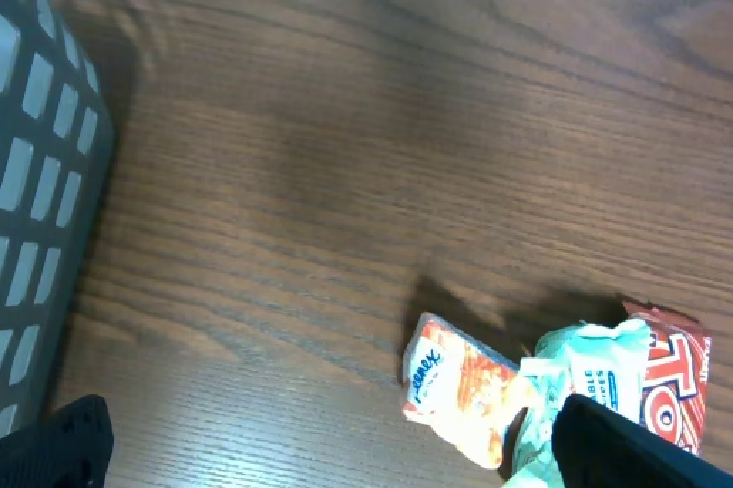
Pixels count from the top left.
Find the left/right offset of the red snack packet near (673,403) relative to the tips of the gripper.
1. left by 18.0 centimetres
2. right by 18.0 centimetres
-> 2
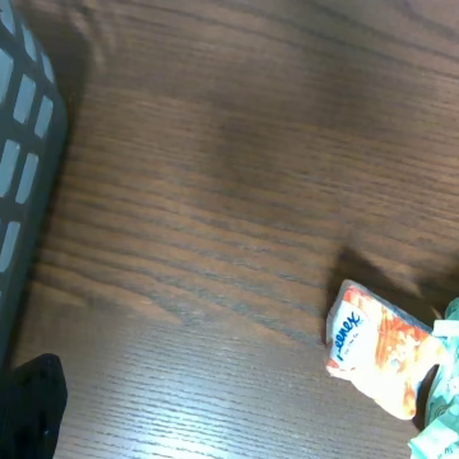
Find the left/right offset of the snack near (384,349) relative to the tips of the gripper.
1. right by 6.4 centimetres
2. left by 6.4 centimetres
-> 1
